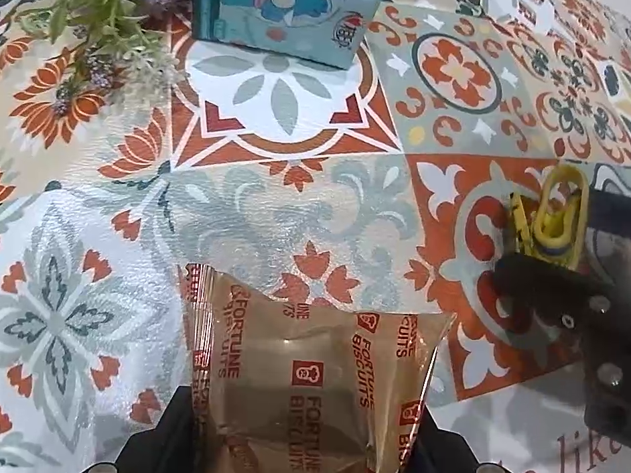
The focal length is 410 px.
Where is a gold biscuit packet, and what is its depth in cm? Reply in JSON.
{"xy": [298, 390], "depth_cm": 8.9}
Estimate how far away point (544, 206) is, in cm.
13.5
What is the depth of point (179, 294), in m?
0.135
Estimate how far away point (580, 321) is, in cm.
10.1
